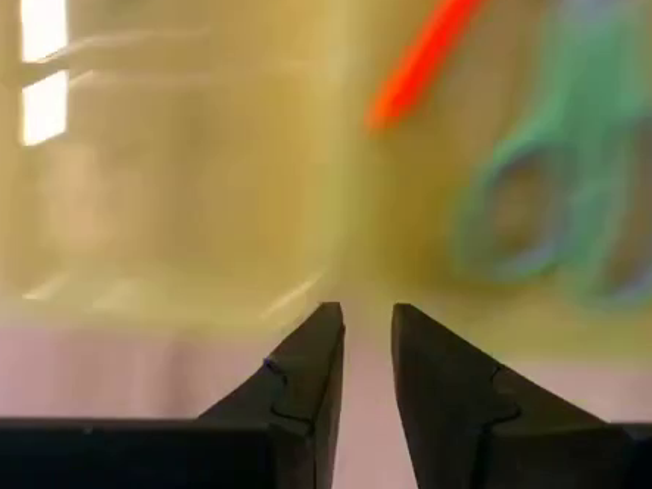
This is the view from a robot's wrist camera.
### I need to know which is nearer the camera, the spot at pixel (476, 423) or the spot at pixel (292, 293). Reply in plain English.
Comparing the spot at pixel (476, 423) with the spot at pixel (292, 293), the nearer to the camera is the spot at pixel (476, 423).

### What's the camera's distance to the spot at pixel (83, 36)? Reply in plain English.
In camera coordinates, the spot at pixel (83, 36) has a depth of 17.7 cm.

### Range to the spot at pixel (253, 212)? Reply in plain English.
The spot at pixel (253, 212) appears at a camera distance of 17.4 cm.

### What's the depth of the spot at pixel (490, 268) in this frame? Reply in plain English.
Relative to the camera, the spot at pixel (490, 268) sits at a depth of 16.3 cm.

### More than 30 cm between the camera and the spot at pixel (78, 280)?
No.

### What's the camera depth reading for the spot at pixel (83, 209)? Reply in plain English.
The depth of the spot at pixel (83, 209) is 18.1 cm.

